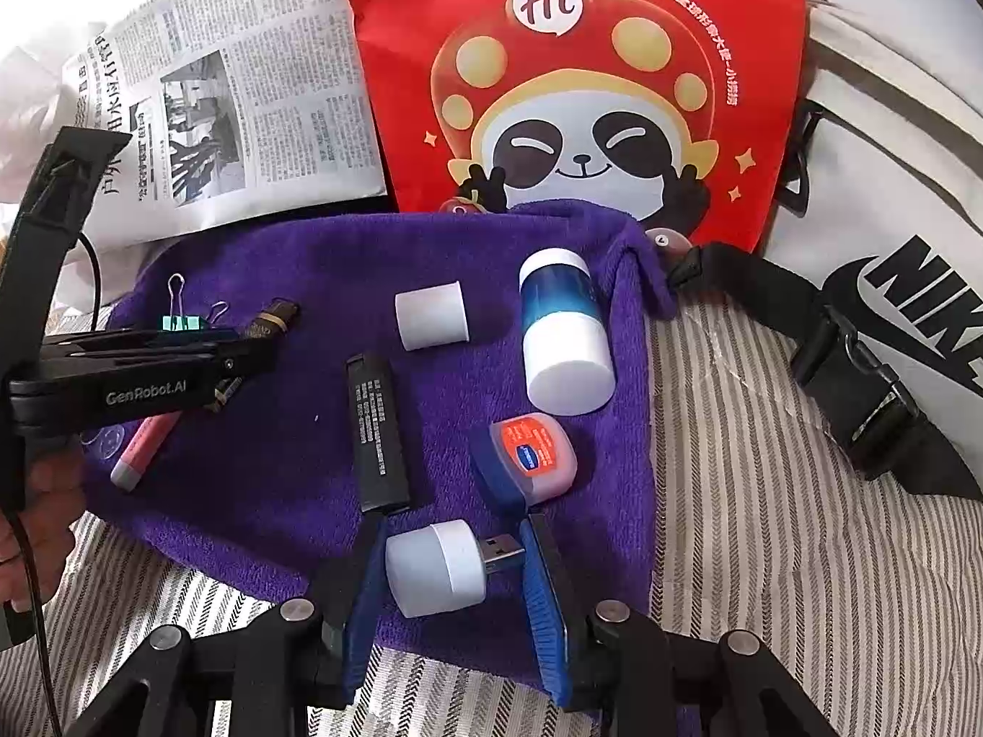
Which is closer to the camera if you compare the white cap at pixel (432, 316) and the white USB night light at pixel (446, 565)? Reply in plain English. Of the white cap at pixel (432, 316) and the white USB night light at pixel (446, 565), the shallower in depth is the white USB night light.
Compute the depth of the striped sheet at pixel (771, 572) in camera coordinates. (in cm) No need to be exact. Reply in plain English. In this image, the depth of the striped sheet at pixel (771, 572) is roughly 13 centimeters.
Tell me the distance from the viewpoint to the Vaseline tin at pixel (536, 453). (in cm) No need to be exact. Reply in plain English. The estimated depth of the Vaseline tin at pixel (536, 453) from the camera is 15 centimeters.
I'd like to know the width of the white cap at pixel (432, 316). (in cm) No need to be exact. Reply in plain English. A gripper closing on the white cap at pixel (432, 316) needs an opening of about 3 centimeters.
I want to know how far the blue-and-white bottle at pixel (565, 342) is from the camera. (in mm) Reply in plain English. The blue-and-white bottle at pixel (565, 342) lies at roughly 163 millimeters from the camera.
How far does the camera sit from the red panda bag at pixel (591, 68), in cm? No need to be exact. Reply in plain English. Looking through the camera, the red panda bag at pixel (591, 68) is about 16 centimeters away.
